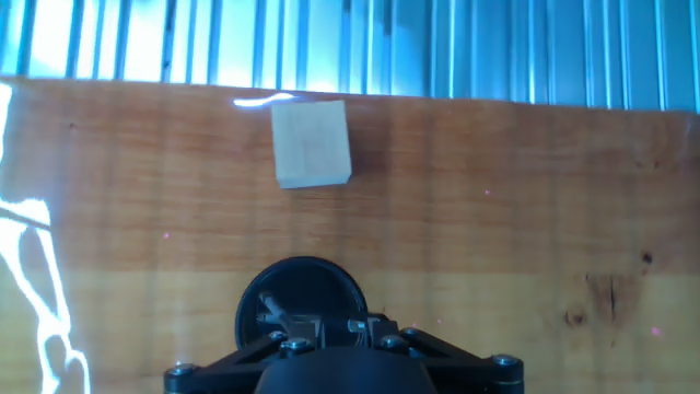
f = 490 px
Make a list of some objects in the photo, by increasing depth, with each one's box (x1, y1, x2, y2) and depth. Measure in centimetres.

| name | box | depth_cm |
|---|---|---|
| black round object | [235, 256, 368, 349] | 34.2 |
| white wooden block | [271, 101, 351, 188] | 38.9 |

